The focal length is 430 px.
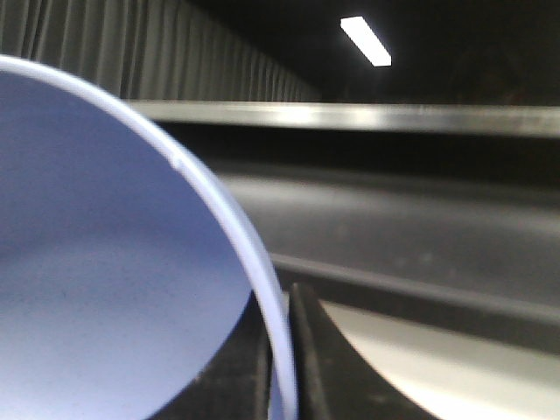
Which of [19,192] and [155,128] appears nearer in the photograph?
[155,128]

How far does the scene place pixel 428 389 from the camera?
1.110 feet

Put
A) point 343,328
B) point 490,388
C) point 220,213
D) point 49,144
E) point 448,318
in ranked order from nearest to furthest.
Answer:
1. point 220,213
2. point 49,144
3. point 448,318
4. point 490,388
5. point 343,328

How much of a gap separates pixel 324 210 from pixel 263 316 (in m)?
0.30

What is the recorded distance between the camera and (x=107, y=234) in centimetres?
14.9

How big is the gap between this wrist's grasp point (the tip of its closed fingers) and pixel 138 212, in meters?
0.06

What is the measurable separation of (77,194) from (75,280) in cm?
3.2

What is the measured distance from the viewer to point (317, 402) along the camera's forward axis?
65 millimetres

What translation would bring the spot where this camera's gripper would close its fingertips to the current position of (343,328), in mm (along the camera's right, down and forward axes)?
(52, 80, 258)

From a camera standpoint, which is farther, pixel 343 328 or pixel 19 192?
pixel 343 328

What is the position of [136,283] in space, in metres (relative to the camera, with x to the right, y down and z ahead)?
(-0.051, 0.029, 0.150)

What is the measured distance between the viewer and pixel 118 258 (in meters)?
0.15

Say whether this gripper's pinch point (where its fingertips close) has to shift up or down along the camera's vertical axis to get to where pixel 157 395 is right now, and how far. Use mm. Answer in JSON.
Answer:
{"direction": "down", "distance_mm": 35}

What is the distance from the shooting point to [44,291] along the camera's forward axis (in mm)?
152

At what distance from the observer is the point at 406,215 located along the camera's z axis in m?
0.36

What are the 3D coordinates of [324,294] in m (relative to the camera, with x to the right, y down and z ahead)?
(0.031, 0.072, 0.330)

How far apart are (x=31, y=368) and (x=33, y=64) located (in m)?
0.11

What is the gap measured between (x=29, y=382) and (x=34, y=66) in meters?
0.11

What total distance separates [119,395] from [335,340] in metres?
0.10

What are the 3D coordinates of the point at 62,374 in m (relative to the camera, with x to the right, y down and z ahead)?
(-0.077, 0.060, 0.151)

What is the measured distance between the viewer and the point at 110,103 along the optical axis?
3.51 inches

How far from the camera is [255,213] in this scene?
416mm

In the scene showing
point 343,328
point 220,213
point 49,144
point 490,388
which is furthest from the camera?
point 343,328

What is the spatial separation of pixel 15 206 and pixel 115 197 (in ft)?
0.11

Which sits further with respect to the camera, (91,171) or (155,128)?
(91,171)

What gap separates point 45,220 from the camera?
5.79 inches

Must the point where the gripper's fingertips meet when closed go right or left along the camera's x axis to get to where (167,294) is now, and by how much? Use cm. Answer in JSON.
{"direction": "left", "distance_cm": 4.0}
